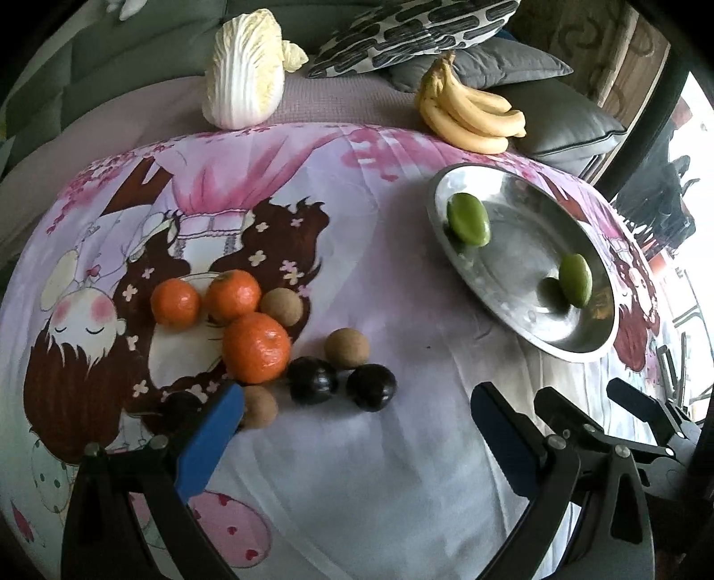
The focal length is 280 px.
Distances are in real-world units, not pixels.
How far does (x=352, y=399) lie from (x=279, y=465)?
6.1 cm

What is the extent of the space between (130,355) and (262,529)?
0.149 meters

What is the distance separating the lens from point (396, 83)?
0.390m

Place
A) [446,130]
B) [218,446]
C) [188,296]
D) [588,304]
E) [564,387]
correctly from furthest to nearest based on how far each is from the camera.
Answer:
[446,130], [588,304], [564,387], [188,296], [218,446]

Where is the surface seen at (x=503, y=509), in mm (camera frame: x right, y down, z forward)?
(103, 141, 131)

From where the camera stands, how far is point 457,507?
0.132 meters

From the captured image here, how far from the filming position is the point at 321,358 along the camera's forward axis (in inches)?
6.80

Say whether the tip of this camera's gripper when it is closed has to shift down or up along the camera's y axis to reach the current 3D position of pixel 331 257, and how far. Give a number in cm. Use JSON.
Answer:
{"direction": "up", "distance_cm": 7.3}

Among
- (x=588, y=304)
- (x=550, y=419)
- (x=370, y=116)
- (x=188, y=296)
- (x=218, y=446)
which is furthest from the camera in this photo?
(x=370, y=116)

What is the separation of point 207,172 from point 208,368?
0.212 meters

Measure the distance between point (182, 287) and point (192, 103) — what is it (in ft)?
1.577

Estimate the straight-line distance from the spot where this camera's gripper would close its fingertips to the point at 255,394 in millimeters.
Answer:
58

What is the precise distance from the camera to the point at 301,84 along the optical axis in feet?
1.204

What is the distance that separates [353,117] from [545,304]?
375 millimetres

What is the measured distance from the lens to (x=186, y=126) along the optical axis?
30.6cm

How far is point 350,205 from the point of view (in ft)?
0.764

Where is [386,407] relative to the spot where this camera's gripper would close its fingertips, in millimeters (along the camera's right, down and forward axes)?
(19, 28, 31)

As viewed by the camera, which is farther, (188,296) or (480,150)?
(480,150)

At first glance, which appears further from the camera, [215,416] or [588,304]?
[588,304]

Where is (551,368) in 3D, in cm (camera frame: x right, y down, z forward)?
(16.5, 5.2, 18.4)

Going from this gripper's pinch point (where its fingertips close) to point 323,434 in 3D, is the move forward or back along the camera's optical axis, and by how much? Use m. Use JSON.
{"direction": "forward", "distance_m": 0.019}

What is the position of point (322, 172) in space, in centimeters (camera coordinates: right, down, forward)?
(-3.4, -13.6, 25.1)

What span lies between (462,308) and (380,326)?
67 millimetres

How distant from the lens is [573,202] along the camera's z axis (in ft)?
1.101

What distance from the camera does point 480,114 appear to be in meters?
0.285

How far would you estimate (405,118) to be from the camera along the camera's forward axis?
1.201ft

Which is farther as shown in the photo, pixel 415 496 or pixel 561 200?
pixel 561 200
